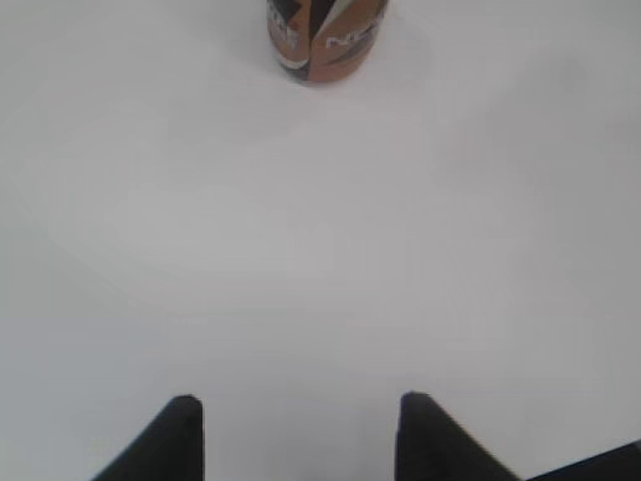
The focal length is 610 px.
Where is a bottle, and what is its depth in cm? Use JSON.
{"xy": [321, 37], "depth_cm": 27.4}
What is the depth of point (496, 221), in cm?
33.8
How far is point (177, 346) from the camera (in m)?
0.336
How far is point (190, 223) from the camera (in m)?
0.337
